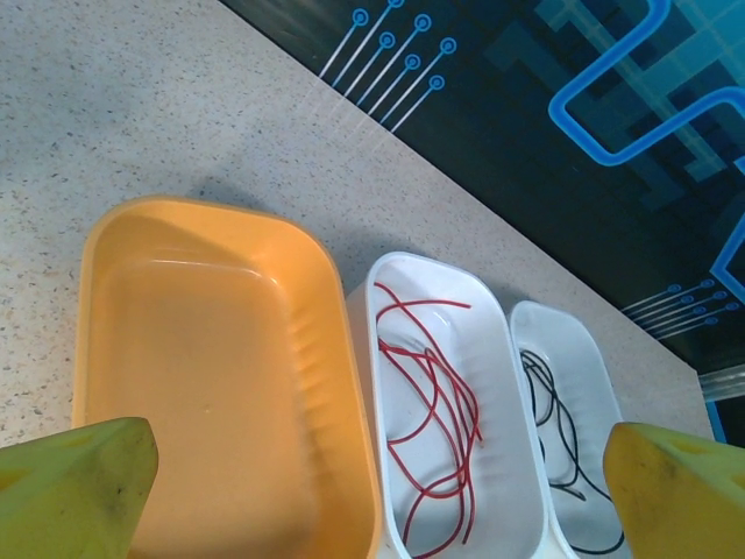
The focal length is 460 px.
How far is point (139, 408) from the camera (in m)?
0.28
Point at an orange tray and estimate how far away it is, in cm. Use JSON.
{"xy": [213, 331], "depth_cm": 32.5}
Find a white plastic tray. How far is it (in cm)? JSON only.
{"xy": [510, 526], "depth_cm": 36.4}
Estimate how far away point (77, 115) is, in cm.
33.8
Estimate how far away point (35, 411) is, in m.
0.25
